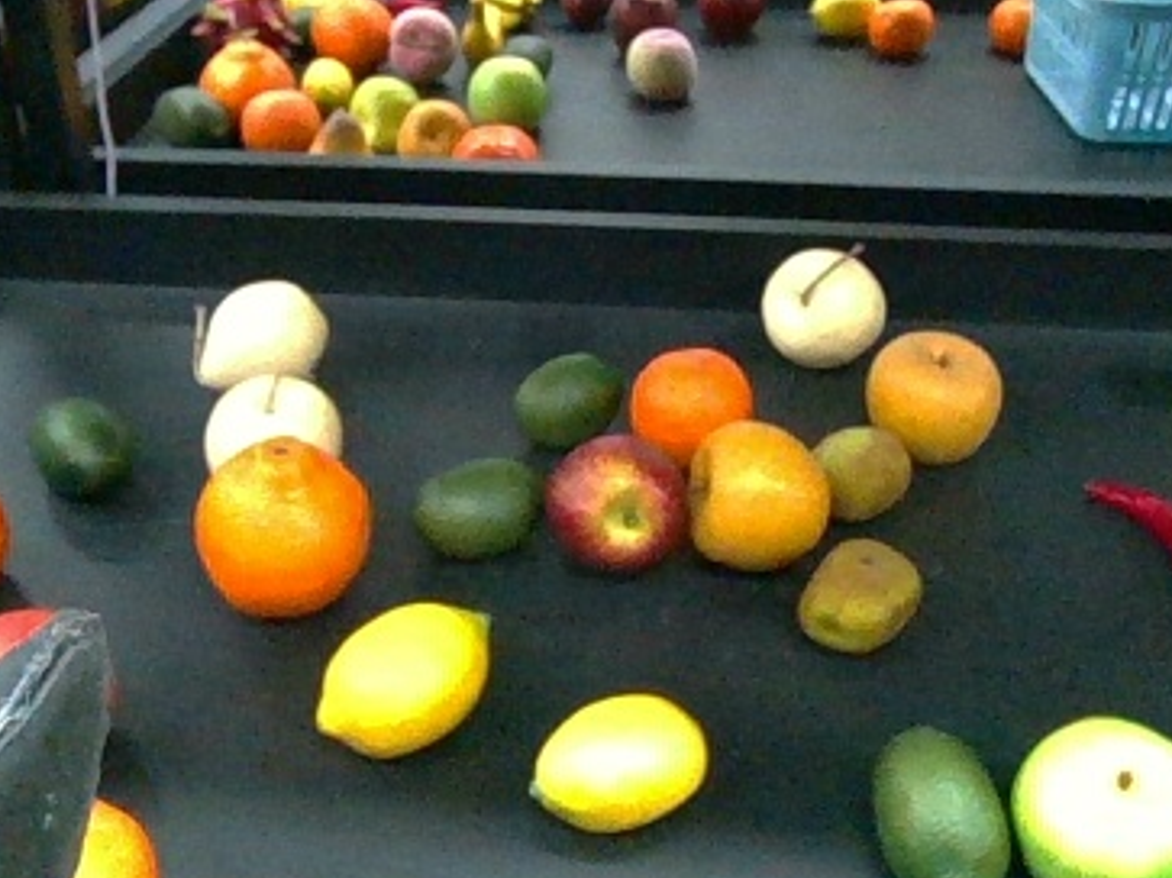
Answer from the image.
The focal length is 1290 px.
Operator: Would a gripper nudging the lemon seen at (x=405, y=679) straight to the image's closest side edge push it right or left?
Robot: left
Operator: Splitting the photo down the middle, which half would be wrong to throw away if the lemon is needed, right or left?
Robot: left
